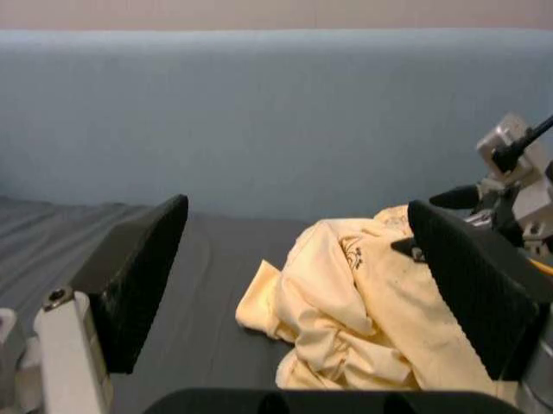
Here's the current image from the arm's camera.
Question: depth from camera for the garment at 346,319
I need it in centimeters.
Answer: 35.9 cm

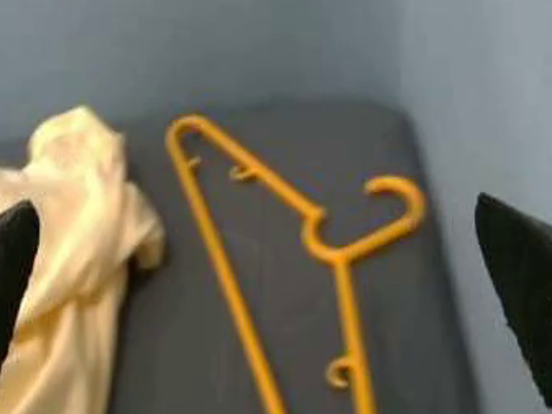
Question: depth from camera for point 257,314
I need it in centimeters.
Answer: 46.1 cm

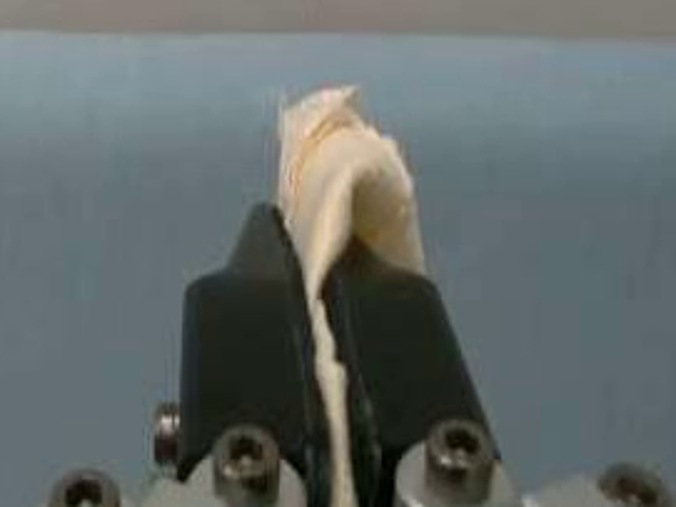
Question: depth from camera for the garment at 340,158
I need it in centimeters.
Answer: 13.3 cm

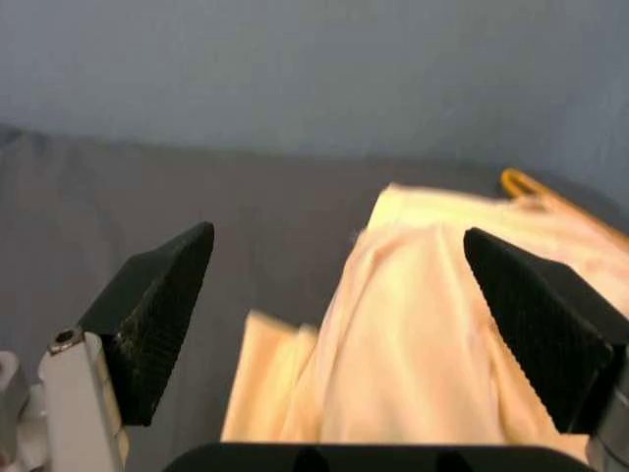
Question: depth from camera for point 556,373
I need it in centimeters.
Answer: 8.4 cm

